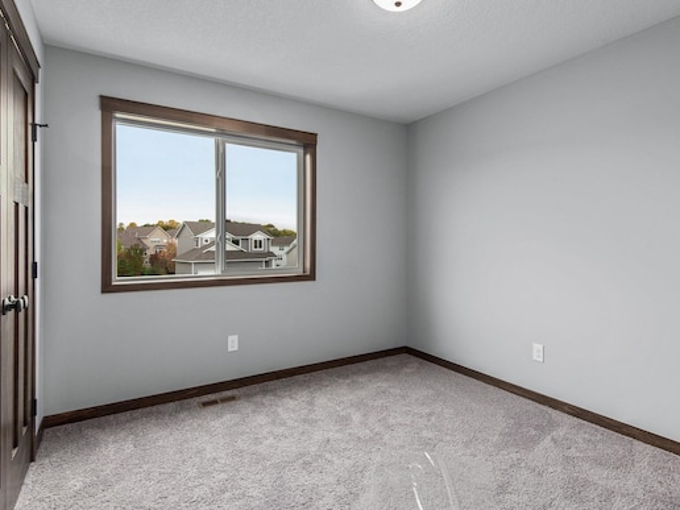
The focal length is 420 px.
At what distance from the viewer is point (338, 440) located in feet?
8.27

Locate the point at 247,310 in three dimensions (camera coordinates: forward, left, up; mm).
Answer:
(3496, 757, -451)

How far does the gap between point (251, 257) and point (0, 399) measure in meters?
2.13

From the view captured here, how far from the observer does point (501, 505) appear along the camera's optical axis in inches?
73.9

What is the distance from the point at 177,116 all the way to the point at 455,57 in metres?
2.03

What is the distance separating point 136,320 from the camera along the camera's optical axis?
9.99 feet

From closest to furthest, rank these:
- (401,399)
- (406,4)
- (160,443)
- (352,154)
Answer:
(406,4)
(160,443)
(401,399)
(352,154)

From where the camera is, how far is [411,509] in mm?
1388

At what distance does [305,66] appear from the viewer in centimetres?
298

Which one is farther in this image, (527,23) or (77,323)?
(77,323)

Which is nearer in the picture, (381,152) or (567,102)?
(567,102)

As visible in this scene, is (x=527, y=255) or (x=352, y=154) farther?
(x=352, y=154)

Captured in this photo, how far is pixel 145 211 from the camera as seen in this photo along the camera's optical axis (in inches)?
125

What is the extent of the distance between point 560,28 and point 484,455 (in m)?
2.47

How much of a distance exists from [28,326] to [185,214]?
137cm

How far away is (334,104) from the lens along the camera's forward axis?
381cm

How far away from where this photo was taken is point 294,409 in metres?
2.99

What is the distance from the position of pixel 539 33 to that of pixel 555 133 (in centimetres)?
74

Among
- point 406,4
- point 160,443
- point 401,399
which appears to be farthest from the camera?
point 401,399

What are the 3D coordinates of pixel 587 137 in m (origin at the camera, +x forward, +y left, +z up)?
(2.72, -1.64, 0.78)

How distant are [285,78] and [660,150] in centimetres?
253

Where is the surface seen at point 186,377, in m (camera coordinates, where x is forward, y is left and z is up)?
(3.23, 1.15, -0.92)

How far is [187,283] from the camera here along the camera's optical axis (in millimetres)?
3222
